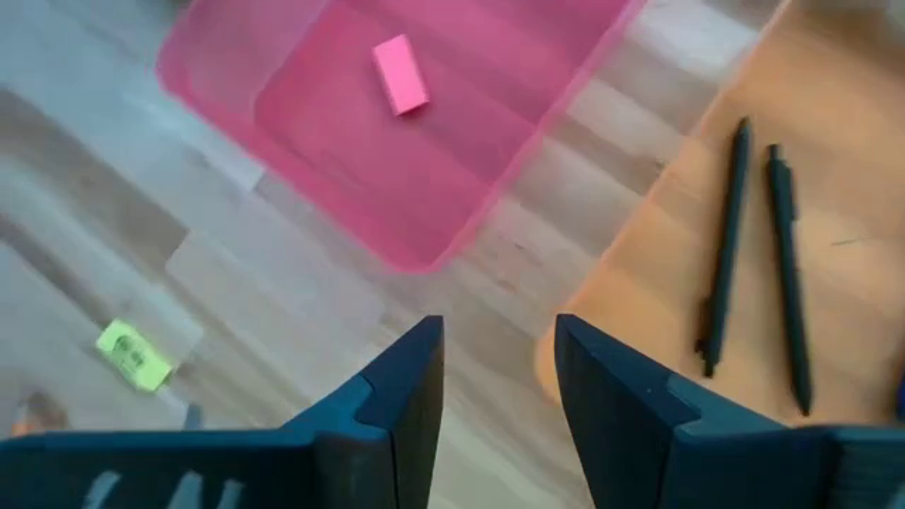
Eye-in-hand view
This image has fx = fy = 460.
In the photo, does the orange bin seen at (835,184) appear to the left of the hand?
No
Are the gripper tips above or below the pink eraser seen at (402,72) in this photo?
The gripper tips appear below the pink eraser seen at (402,72) in the photo.
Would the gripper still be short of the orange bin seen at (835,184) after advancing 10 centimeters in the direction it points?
Yes
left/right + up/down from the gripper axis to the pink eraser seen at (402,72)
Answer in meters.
The alignment correction needed for the pink eraser seen at (402,72) in the end effector's frame is 0.046 meters left and 0.062 meters up.
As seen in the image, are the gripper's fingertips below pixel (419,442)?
No.
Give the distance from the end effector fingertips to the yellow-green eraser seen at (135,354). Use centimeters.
I'd put it at 29.2 centimeters.
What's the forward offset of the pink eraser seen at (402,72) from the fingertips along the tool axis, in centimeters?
Around 20.9 centimeters to go.
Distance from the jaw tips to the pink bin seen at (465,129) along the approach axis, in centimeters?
19.7 centimeters forward.
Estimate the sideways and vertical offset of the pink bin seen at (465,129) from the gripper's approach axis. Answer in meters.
The sideways and vertical offset from the gripper's axis to the pink bin seen at (465,129) is 0.007 meters left and 0.029 meters up.
